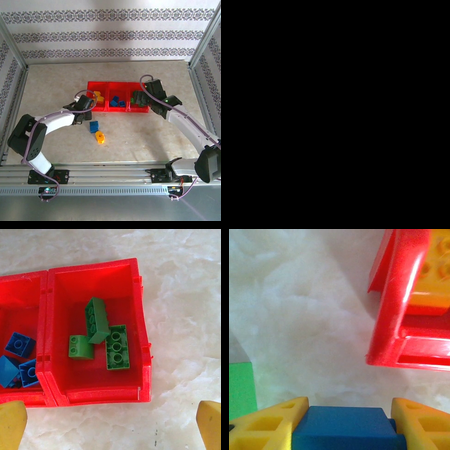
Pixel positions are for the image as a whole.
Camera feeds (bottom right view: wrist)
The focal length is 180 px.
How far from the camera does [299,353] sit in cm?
12.8

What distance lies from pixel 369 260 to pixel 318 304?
0.05m

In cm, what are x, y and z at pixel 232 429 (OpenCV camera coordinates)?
(-3.7, 3.1, 6.3)

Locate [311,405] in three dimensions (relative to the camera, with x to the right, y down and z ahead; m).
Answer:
(-0.019, 0.045, 0.125)

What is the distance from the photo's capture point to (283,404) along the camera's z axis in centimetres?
8.3

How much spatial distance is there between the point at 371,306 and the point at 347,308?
0.059 ft

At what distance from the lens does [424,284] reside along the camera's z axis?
0.11m

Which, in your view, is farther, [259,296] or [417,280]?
[259,296]

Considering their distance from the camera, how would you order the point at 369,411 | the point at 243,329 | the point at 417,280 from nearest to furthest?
1. the point at 369,411
2. the point at 417,280
3. the point at 243,329

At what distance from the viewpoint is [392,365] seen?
3.75 inches

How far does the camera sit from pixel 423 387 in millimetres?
126

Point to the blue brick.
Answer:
[342, 429]

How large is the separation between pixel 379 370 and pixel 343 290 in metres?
0.06

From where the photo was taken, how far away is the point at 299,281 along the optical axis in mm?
133

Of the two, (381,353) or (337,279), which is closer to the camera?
(381,353)

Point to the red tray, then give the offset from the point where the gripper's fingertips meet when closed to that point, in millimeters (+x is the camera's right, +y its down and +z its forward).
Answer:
(386, 321), offset (14, -43, -18)

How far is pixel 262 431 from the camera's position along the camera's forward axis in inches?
2.41

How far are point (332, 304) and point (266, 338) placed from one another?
5.3 cm

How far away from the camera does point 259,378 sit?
0.415 feet
